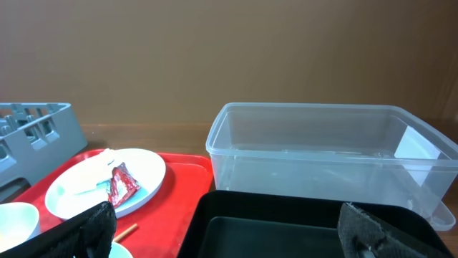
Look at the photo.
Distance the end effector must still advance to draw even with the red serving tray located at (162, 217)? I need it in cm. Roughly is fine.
18 centimeters
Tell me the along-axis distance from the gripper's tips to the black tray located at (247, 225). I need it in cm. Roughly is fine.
16 centimeters
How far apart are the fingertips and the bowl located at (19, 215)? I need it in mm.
346 millimeters
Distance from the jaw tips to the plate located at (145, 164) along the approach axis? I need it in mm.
298 millimeters
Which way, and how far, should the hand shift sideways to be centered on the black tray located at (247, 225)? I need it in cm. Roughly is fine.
3 centimeters to the right
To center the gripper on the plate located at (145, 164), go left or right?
Left
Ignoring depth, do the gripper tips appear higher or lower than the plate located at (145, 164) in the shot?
Lower
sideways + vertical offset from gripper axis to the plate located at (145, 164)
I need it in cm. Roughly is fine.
16 centimeters to the left, 17 centimeters down
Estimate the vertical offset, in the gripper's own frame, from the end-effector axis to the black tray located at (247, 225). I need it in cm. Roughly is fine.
18 centimeters down
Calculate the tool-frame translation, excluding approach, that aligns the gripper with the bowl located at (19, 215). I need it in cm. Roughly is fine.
27 centimeters to the left, 16 centimeters down
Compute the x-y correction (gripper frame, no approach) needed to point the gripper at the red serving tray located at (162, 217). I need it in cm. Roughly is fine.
9 centimeters to the left, 18 centimeters down
